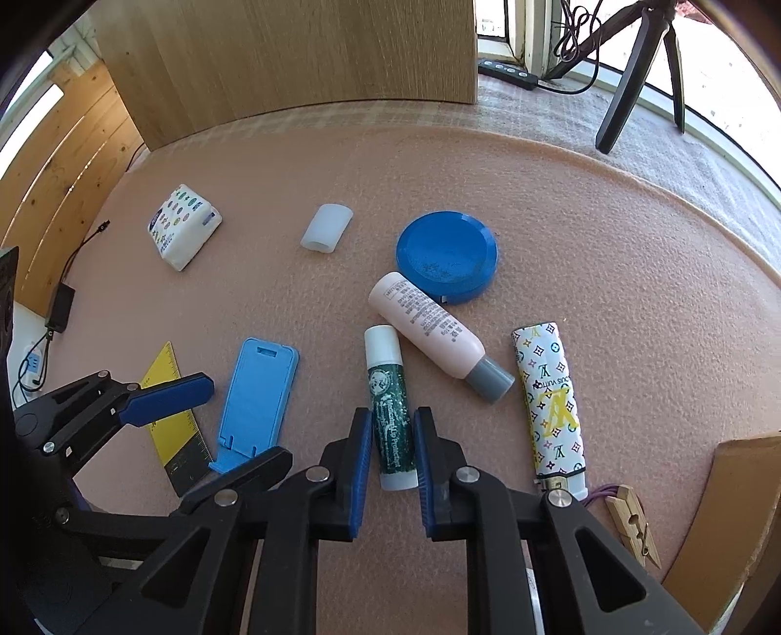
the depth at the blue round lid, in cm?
13.7cm
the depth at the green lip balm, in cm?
11.8cm
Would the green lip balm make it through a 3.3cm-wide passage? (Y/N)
Y
